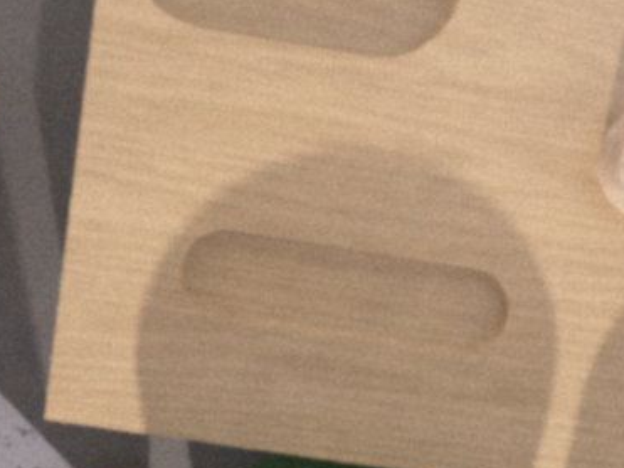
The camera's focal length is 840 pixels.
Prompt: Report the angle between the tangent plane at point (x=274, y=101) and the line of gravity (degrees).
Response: ~90 degrees

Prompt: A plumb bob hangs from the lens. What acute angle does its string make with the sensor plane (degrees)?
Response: ~81 degrees

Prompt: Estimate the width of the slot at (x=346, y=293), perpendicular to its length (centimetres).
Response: ~2.3 cm

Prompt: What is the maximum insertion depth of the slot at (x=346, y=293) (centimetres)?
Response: ~0.5 cm

